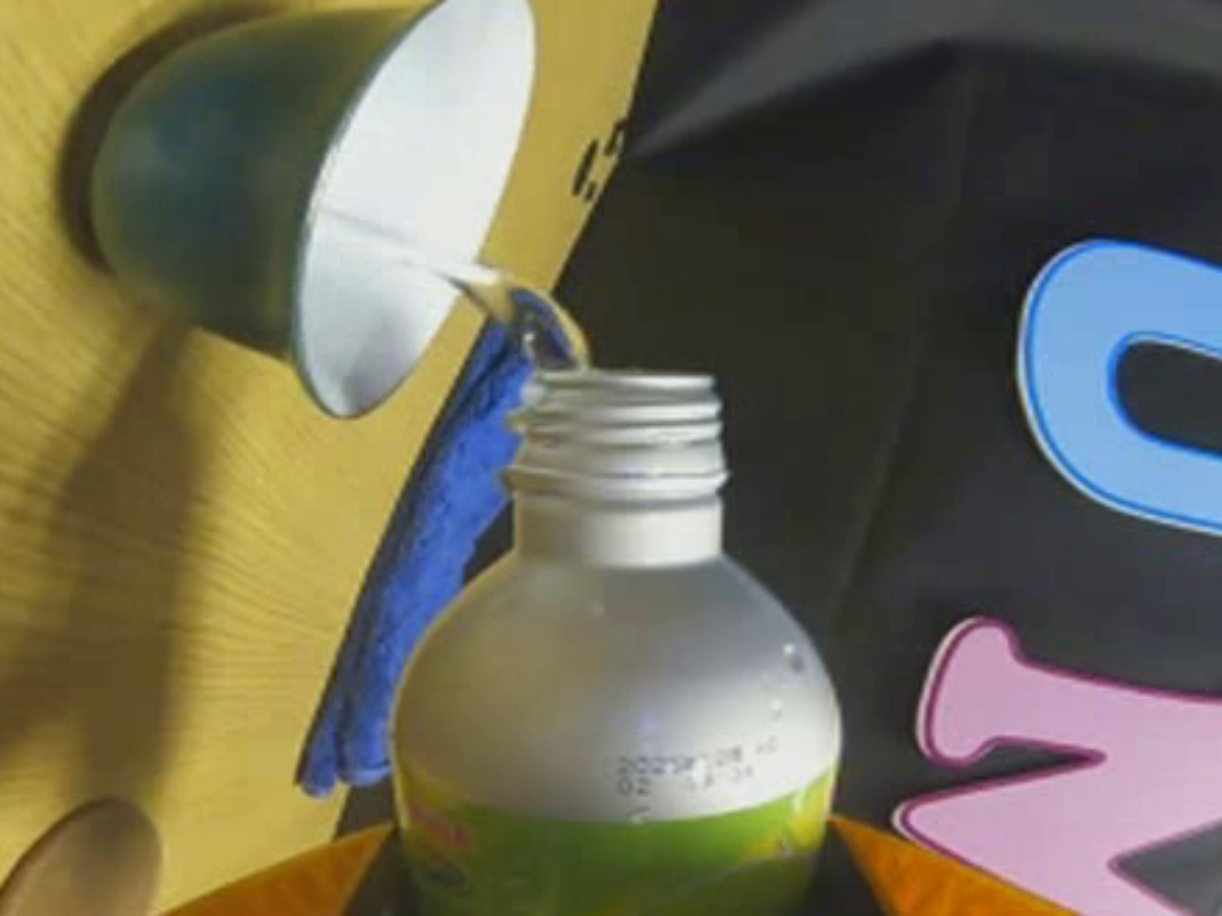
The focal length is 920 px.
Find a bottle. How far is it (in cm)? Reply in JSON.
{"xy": [611, 700], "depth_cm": 10.7}
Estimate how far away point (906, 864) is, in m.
0.123
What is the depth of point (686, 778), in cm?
10.6
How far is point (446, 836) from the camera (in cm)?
11.5
